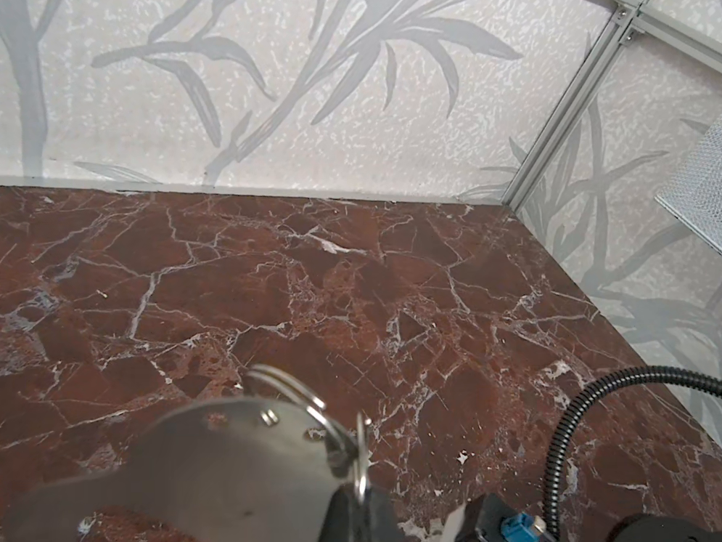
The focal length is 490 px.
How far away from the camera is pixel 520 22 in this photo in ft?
2.376

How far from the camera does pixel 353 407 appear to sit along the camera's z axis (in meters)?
0.492

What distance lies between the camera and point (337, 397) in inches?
19.44

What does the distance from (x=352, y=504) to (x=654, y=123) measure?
0.864m

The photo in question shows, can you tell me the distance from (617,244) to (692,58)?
0.938 ft

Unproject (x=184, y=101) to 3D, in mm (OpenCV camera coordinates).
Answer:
(-217, -196, 591)

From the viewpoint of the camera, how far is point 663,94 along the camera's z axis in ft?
2.469

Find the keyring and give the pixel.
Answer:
[208, 486]

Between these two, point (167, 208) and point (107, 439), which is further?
point (167, 208)

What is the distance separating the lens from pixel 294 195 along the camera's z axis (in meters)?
0.714

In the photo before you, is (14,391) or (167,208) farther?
(167,208)

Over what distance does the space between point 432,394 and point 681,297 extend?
47.1 cm

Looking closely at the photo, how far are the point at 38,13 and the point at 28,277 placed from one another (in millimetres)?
244

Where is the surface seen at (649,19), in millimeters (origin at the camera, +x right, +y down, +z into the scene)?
(452, -369, 745)

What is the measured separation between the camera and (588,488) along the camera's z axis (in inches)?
20.94

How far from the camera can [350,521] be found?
0.085 metres

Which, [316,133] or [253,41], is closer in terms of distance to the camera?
[253,41]

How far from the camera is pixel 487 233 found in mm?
844
